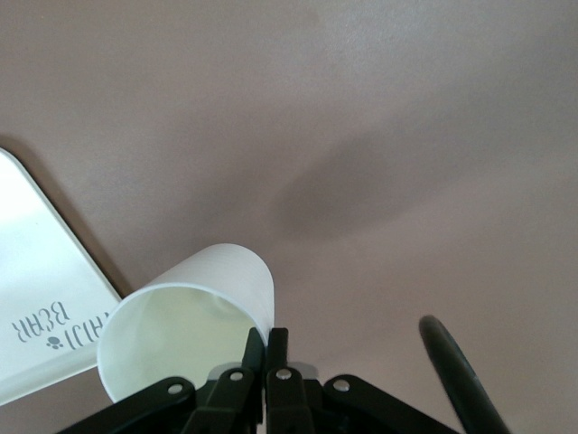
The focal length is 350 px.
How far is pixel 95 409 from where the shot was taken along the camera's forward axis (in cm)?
37.5

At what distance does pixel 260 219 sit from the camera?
0.294 m

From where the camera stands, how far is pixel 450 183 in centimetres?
27.9

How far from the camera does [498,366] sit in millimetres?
341

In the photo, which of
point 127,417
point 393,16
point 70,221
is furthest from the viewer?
point 70,221

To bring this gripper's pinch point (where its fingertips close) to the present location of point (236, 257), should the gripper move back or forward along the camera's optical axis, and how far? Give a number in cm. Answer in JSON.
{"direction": "forward", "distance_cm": 3.6}

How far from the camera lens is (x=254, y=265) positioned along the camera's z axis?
20.9 centimetres

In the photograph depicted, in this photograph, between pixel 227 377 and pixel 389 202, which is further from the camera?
pixel 389 202

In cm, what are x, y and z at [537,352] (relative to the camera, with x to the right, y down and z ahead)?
(23.8, 12.9, 33.3)

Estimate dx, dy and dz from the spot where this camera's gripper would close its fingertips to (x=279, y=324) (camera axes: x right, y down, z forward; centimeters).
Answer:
(0.0, 4.0, 16.6)

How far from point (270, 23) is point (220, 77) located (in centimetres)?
5.1

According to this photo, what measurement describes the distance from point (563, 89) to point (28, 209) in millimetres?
430

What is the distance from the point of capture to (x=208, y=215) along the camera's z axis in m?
0.294

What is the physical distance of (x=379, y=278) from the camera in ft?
1.017

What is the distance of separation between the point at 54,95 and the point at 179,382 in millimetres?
255

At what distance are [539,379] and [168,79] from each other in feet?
1.435

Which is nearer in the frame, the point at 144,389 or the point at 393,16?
the point at 144,389

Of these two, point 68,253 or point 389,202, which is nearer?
point 389,202

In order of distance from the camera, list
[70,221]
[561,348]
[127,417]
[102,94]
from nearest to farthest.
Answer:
[127,417] < [102,94] < [70,221] < [561,348]

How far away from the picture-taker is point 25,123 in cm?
27.1

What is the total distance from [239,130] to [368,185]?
11.0 cm

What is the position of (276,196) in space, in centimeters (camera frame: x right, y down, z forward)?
(-1.2, -1.8, 28.6)

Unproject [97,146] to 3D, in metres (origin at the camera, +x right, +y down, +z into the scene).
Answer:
(-0.153, -0.058, 0.276)

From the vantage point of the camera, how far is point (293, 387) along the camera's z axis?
4.32 inches

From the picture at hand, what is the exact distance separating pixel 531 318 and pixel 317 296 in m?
0.200

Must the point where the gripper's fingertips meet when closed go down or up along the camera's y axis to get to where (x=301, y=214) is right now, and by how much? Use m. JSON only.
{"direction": "up", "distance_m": 0.063}

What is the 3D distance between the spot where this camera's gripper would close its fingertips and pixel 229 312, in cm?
7.6
